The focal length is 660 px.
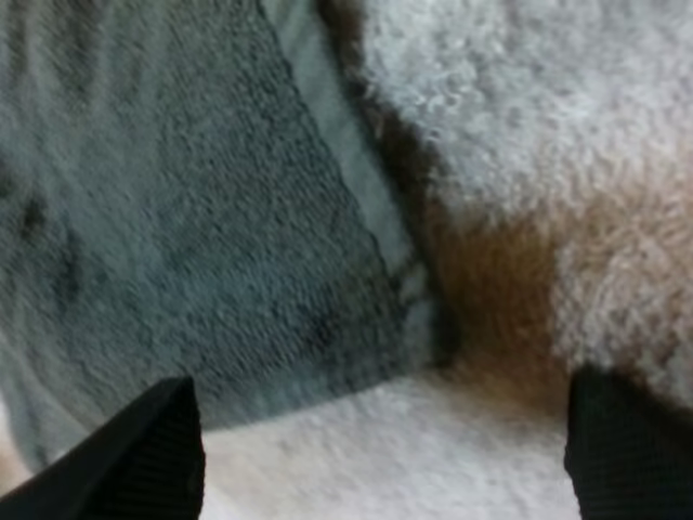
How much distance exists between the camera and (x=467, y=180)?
12.5 centimetres

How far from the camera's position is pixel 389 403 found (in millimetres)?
157

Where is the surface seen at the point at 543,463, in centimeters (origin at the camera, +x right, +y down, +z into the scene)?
(3.7, 3.8, 13.1)

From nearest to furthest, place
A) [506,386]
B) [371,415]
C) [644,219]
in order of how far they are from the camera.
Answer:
[644,219]
[506,386]
[371,415]

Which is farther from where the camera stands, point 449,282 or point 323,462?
point 323,462

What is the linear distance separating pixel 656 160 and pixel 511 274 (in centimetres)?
3.3

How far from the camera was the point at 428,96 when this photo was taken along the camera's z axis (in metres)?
0.12

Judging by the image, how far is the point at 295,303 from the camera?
153mm

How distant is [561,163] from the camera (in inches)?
4.38

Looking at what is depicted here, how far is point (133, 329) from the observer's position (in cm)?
19.7

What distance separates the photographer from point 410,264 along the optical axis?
133 mm

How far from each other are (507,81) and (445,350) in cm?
5.5

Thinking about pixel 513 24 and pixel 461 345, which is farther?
pixel 461 345

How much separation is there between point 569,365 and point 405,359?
36 millimetres

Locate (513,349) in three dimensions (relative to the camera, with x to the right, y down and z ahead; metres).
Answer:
(0.031, 0.015, 0.128)

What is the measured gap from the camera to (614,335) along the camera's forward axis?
0.11 meters
